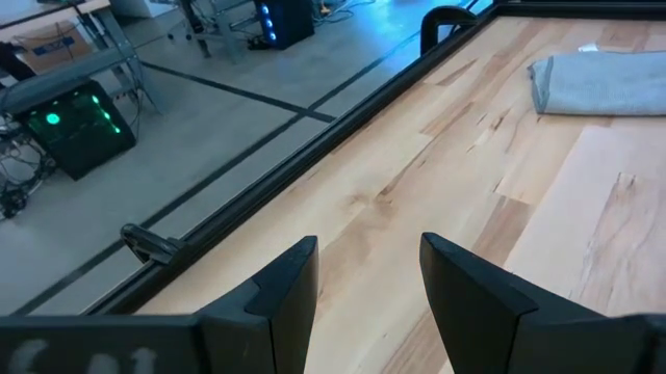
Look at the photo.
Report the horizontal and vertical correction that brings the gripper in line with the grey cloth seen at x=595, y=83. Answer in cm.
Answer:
Right: 29.7 centimeters, up: 4.0 centimeters.
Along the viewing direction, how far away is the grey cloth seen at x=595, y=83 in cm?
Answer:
39.7 centimeters.
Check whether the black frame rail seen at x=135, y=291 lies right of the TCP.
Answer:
Nope.
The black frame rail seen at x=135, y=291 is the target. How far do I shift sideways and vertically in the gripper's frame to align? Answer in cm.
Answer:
Left: 18.6 centimeters, down: 12.7 centimeters.
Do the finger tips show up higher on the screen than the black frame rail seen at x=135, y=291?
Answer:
Yep.
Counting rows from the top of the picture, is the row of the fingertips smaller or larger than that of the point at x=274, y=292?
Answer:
Smaller.
